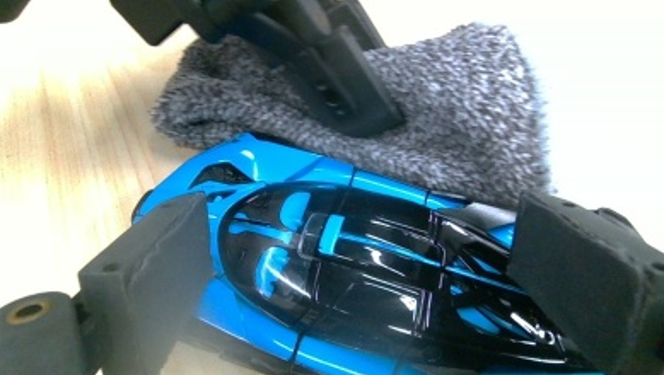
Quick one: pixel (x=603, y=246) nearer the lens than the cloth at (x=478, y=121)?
yes
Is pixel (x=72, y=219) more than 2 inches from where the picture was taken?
yes
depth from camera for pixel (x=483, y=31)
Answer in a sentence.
Along the camera's viewing axis, pixel (x=483, y=31) is 0.116 meters out.
